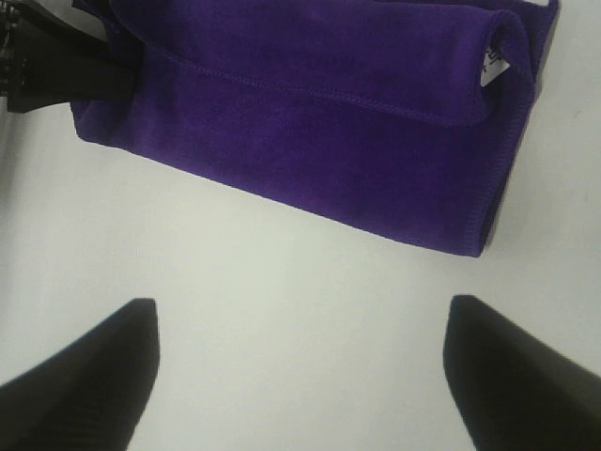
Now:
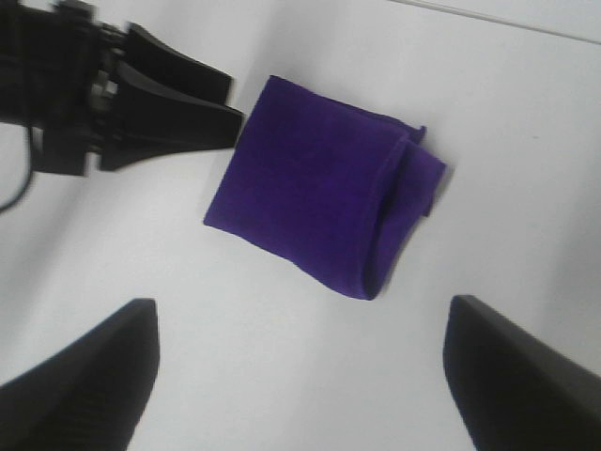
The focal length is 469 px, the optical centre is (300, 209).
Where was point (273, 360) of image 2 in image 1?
[333, 356]
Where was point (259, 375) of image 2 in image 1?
[316, 373]
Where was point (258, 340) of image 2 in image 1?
[312, 330]
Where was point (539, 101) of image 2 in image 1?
out of view
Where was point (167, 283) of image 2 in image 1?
[196, 255]
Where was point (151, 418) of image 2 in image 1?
[196, 412]
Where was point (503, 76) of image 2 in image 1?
out of view
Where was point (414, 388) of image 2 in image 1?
hidden
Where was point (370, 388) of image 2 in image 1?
hidden
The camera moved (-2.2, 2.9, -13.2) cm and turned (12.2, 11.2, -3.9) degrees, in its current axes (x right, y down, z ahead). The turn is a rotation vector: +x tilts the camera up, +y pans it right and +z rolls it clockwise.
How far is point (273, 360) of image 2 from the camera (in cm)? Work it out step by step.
Same point in image 1: (333, 356)
Lens distortion: small
With the camera's turn undone = (333, 356) rotated by (-12.2, -11.2, 3.9) degrees = (224, 476)
Shift in y = 476 - 360 = 116 px
Pixels from centre = 476 - 209 = 267 px
Depth = (focal length * move down - pixels from centre * move ahead) / shift = (469 * 2.9 - 267 * (-13.2)) / 116 = (1360.1 - (-3524.4)) / 116 = 4884.5 / 116 = 42.1 cm
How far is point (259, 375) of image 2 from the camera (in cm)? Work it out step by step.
Same point in image 1: (316, 373)
Lens distortion: small
With the camera's turn undone = (316, 373) rotated by (-12.2, -11.2, 3.9) degrees = (204, 498)
Shift in y = 498 - 375 = 123 px
Pixels from centre = 498 - 209 = 289 px
Depth = (focal length * move down - pixels from centre * move ahead) / shift = (469 * 2.9 - 289 * (-13.2)) / 123 = (1360.1 - (-3814.8)) / 123 = 5174.9 / 123 = 42.1 cm
